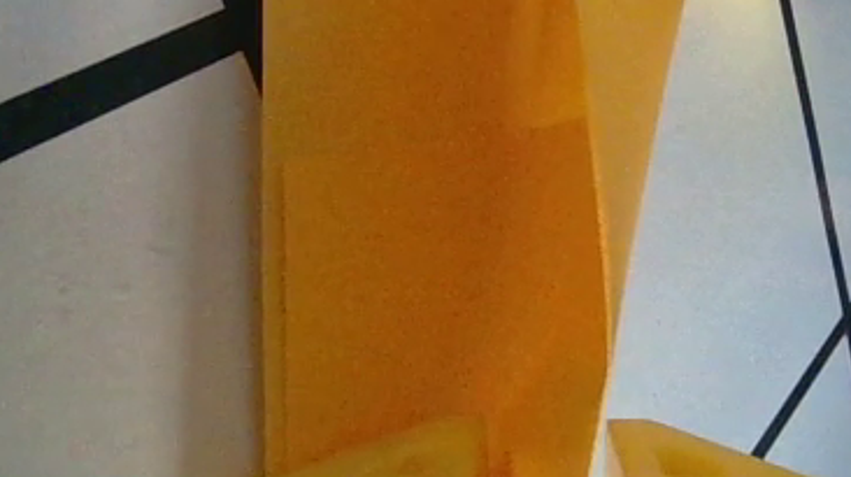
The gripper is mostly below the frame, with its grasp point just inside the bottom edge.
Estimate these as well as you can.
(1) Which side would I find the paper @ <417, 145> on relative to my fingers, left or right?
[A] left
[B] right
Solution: [A] left
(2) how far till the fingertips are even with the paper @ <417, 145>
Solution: 1.4 cm
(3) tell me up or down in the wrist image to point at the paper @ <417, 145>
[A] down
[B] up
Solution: [B] up
